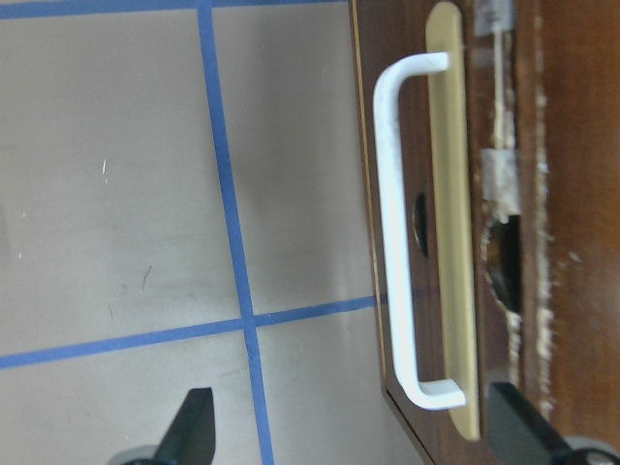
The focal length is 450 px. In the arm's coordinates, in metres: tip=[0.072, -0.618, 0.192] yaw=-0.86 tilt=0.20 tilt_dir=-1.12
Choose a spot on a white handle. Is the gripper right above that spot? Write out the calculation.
White handle: pixel (440, 394)
Spot straight below the gripper: (280, 266)
Error right in the image: about 0.057 m
Error up in the image: about -0.029 m
Image right, in the arm's axes = (cos(yaw), sin(yaw)) = (cos(-0.86), sin(-0.86)) = (0.652, -0.758)
Image up, in the arm's axes = (-sin(yaw), cos(yaw)) = (0.758, 0.652)
Move = error right * image right + error up * image up = 0.057 * (0.652, -0.758) + (-0.029) * (0.758, 0.652) = (0.015, -0.062) m
Goal = tip + move = (0.072, -0.618) + (0.015, -0.062) = (0.087, -0.680) m
Length of the move = sqrt(0.015^2 + (-0.062)^2) = 0.064 m
Lined up (within 0.02 m)? 0.064 >= 0.02, so no
